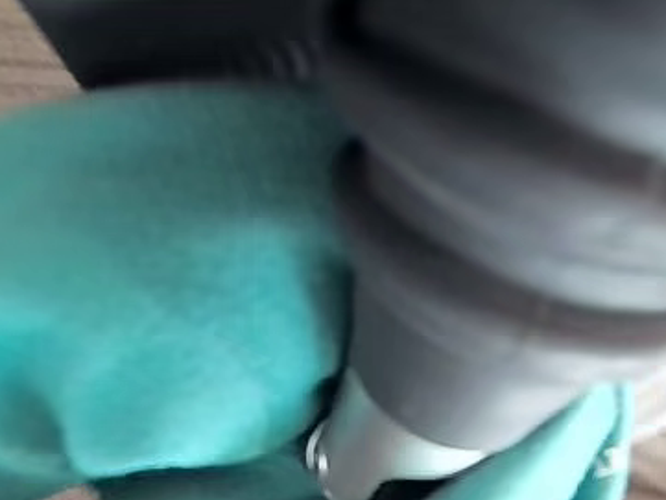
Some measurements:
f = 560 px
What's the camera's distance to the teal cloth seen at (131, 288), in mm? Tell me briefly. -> Measured from the camera, the teal cloth seen at (131, 288) is 76 mm away.
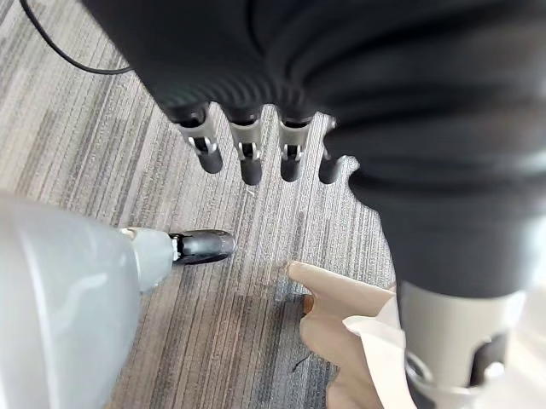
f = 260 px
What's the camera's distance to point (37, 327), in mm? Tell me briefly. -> Measured from the camera, point (37, 327) is 96 mm away.
